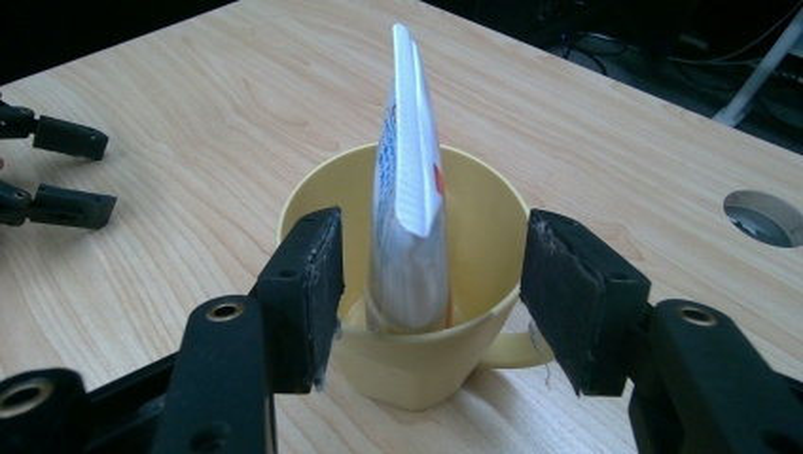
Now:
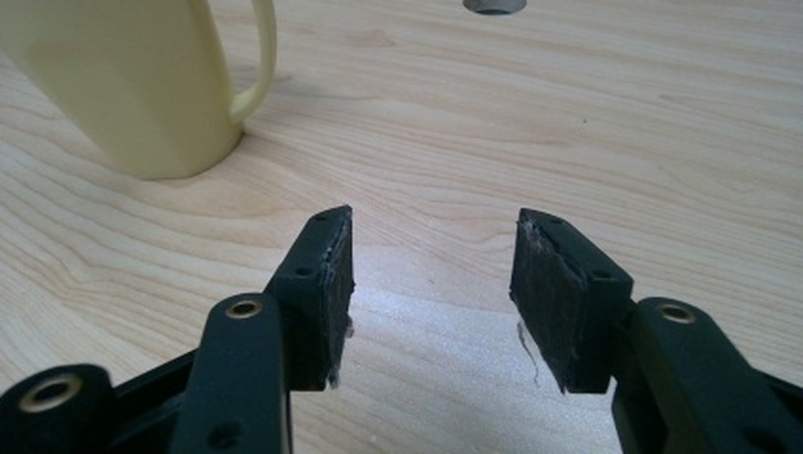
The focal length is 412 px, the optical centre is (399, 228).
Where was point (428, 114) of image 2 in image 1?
hidden
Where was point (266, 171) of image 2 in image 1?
[499, 435]
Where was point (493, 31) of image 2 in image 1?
[768, 273]
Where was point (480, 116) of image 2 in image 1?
hidden
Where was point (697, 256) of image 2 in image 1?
out of view
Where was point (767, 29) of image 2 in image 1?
out of view
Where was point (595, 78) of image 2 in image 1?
out of view
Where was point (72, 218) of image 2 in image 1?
[289, 429]
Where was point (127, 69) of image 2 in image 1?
[428, 374]
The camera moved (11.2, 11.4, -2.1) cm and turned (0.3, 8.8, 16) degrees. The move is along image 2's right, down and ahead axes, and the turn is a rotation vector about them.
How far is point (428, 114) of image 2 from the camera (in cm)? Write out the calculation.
Match in image 1: hidden, so can't triangulate
Depth by eye ≈ 23.7 cm
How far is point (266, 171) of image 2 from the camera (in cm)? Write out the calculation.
Match in image 1: (499, 435)
Lens distortion: small
Without the rotation = (499, 435) rotated by (-0.3, -8.8, -16) degrees = (486, 405)
Disparity in y = 405 − 171 = 234 px
Pixels from centre = 405 − 228 = 177 px
Depth = (focal length × move down − pixels from centre × move ahead) / disparity = (412 × 11.4 − 177 × (-2.1)) / 234 = (4696.8 − (-371.7)) / 234 = 5068.5 / 234 = 21.7 cm
